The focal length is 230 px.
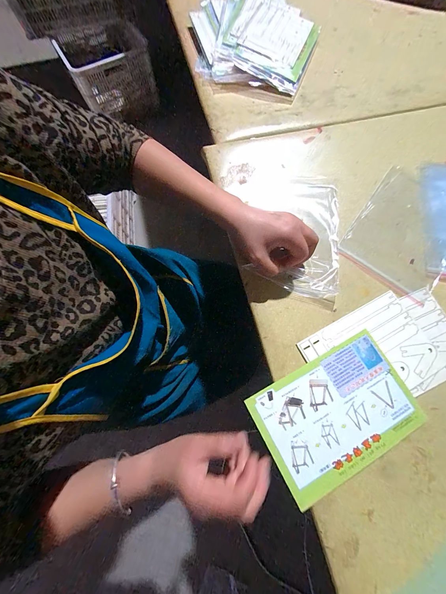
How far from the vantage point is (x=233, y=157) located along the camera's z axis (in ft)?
1.420

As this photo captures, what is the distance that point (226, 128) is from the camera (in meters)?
0.455

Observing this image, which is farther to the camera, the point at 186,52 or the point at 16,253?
the point at 186,52

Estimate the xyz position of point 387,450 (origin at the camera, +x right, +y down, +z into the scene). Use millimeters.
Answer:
(215, 200, 305)

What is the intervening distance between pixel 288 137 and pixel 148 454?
588 mm

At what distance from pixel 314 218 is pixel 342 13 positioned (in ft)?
2.402

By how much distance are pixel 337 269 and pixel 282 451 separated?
28.1 centimetres

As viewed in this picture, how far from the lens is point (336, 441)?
0.309 meters

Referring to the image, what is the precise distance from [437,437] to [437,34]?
0.960 metres

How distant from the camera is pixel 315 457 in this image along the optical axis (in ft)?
0.997

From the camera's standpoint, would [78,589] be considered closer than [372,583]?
No

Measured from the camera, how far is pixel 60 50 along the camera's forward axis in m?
1.178

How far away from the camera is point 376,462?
0.305 metres

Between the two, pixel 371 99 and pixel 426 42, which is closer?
pixel 371 99

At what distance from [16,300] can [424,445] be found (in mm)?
490

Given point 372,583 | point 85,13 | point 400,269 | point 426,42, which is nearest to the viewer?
point 372,583

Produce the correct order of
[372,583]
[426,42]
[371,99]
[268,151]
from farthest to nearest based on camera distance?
[426,42] → [371,99] → [268,151] → [372,583]

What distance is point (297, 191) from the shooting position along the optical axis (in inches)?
16.48

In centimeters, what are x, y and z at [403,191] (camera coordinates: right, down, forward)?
(33.5, -19.6, 42.3)

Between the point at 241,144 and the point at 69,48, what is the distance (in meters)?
1.483

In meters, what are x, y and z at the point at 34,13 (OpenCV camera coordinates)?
(-0.875, -1.325, 1.073)

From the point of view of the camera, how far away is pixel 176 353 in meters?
0.471

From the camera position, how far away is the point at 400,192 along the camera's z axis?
0.423 m
